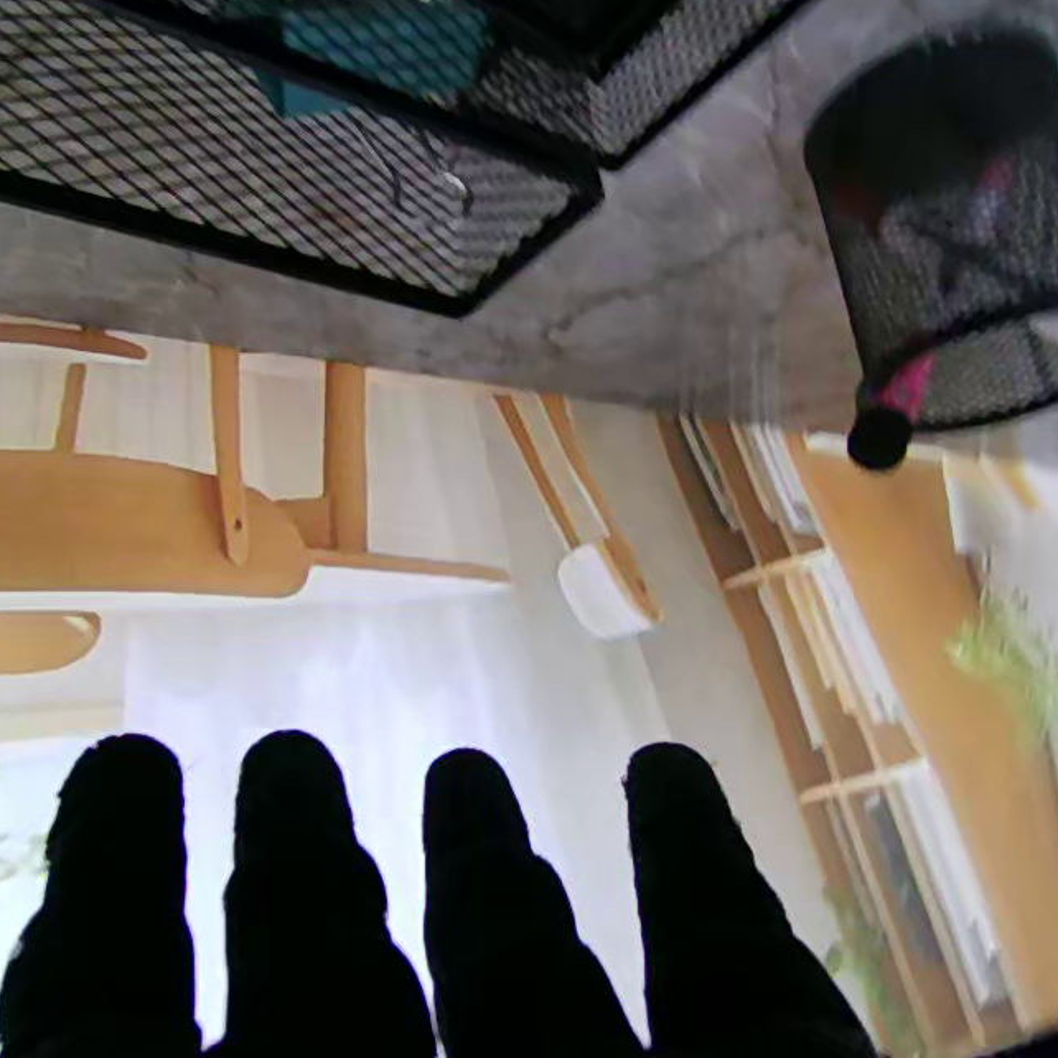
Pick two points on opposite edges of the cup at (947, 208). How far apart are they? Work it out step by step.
Actual size ≈ 12.7 cm
Opposite edges: (890, 52), (1023, 414)
Size in pixels = sqrt((1023 - 890)^2 + (414 - 52)^2) = 386 px
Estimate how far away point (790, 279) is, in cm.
39.8
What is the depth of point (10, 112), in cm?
25.4
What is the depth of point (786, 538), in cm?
52.5
